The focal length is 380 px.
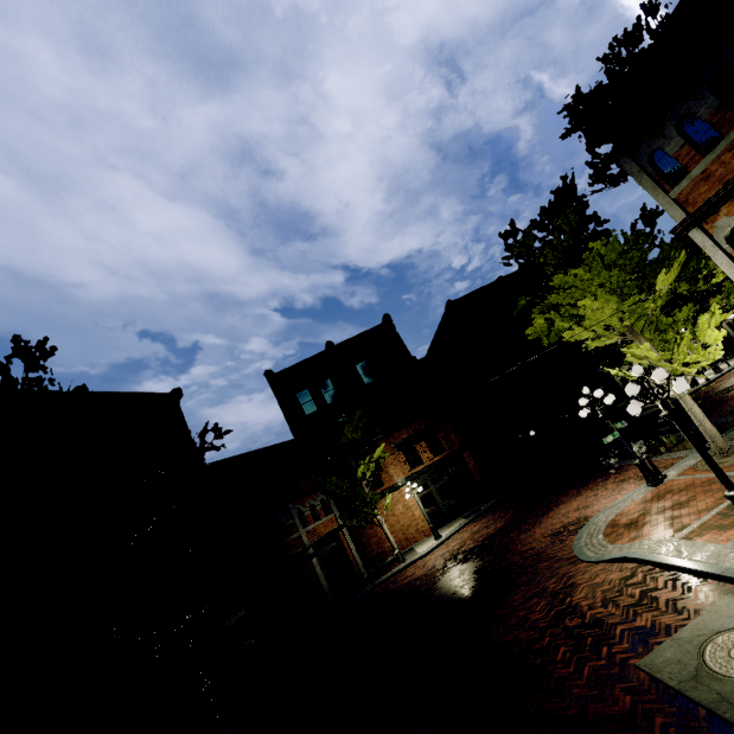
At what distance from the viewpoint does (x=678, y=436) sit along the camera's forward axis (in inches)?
657

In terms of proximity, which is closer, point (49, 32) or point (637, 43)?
point (637, 43)

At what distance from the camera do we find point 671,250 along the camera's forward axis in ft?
38.3

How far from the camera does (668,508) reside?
33.7ft

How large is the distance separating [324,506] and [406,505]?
5532 mm

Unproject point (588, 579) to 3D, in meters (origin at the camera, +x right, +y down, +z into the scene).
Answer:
(5.38, 5.14, 9.25)

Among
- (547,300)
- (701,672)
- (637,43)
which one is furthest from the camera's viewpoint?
(637,43)

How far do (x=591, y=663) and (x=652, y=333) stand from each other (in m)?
10.9

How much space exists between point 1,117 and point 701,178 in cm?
11158

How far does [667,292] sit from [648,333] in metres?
2.44

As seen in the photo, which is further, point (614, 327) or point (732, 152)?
point (614, 327)

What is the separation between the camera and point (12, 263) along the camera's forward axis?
250 feet

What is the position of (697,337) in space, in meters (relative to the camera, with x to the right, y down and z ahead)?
(10.62, -0.96, 12.13)

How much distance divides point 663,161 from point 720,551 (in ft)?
31.4

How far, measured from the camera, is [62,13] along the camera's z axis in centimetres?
7842

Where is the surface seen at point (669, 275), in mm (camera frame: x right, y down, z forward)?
(9304, -2820, 11606)

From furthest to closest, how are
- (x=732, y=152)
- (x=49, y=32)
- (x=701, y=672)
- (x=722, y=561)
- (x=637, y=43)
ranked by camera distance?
(x=49, y=32)
(x=637, y=43)
(x=732, y=152)
(x=722, y=561)
(x=701, y=672)

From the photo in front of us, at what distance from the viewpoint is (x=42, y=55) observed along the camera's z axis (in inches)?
3048

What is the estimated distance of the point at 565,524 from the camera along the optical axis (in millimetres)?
13873

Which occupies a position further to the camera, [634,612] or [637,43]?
[637,43]

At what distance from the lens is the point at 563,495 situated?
58.1ft

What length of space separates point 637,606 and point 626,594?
572mm

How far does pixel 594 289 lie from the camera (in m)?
12.3
